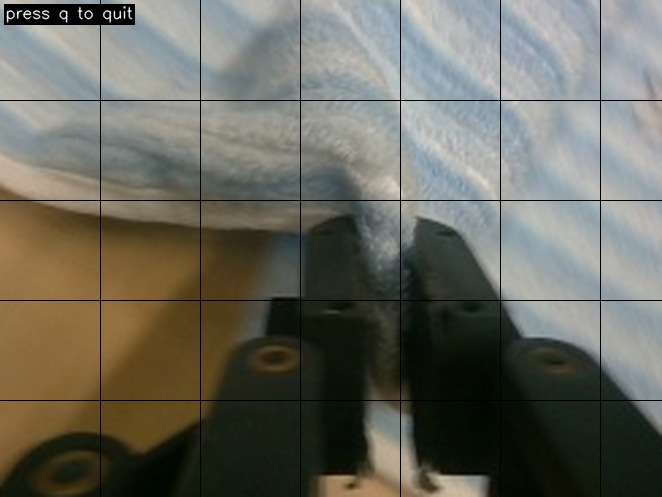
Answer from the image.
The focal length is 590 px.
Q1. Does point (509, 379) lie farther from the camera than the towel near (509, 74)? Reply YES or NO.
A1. NO.

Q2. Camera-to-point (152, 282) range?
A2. It's 13.0 centimeters away.

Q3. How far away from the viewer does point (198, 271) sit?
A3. Depth: 12.3 centimeters.

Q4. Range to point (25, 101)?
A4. The camera is 13.0 centimeters from point (25, 101).

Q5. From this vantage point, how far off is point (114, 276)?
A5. Maybe 12.7 centimeters.

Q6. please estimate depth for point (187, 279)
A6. The camera is 12.6 centimeters from point (187, 279).

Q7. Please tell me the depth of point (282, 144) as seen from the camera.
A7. It's roughly 10.8 centimeters from the lens.

